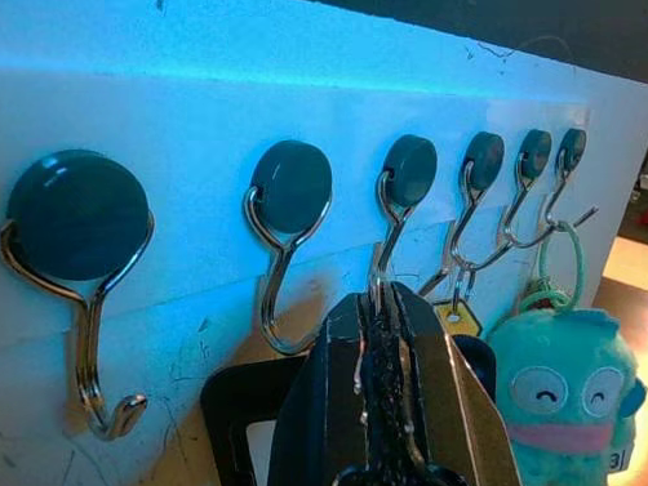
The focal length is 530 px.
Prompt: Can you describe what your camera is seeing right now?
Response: A row of metal hooks with round dark teal tops is mounted on a white surface, with a teal plush toy hanging at the far end and a dark gripper reaching in from below.

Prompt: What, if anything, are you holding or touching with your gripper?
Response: It seems to be at one of the metal hooks, but whether it's touching is unclear.

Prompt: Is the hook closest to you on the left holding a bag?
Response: No, it's empty.

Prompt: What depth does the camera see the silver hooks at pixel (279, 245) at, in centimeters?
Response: 10.9

